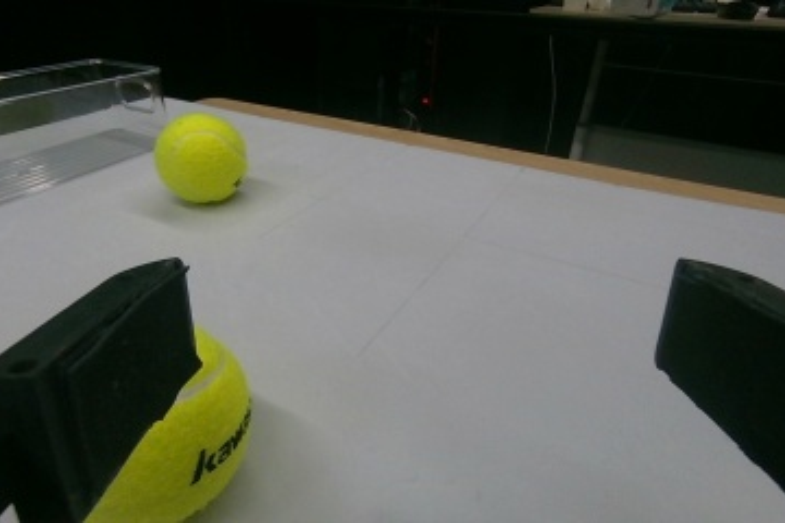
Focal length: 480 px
> The tennis ball seen at (201, 157) — how wide is it in reality? (Unit: cm) Answer in JSON.
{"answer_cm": 6.1}
> Depth of the tennis ball seen at (201, 157) from the viewer? (Unit: cm) Answer in JSON.
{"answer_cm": 33.0}
